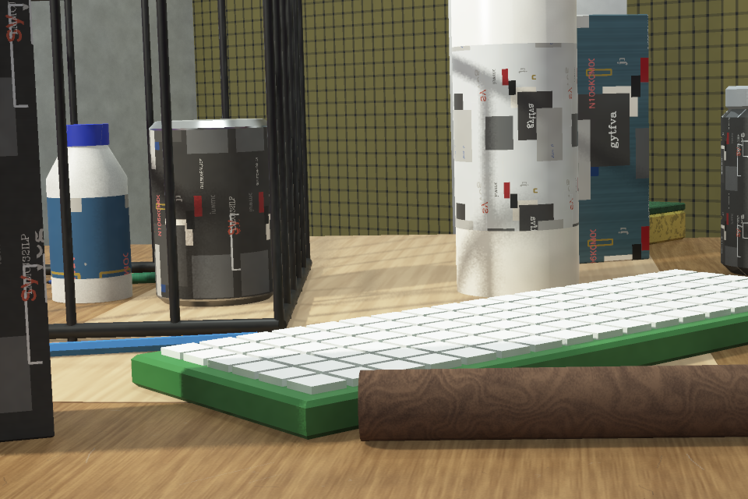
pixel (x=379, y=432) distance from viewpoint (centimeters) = 46.8
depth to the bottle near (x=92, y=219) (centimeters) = 82.7
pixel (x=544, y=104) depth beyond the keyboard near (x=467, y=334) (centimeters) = 20.5
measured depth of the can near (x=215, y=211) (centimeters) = 79.3
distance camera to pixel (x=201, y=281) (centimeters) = 79.7
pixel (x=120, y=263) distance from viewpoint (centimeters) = 84.0
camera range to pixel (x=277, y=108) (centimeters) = 73.6
